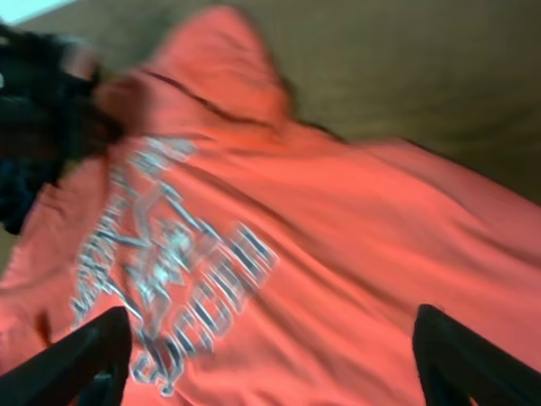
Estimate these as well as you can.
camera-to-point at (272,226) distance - 364mm
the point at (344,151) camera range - 352mm
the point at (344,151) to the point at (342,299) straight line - 137mm
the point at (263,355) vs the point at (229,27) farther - the point at (229,27)
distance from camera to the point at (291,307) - 337mm
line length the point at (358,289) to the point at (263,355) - 108mm
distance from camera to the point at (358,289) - 317mm
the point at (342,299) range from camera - 321mm
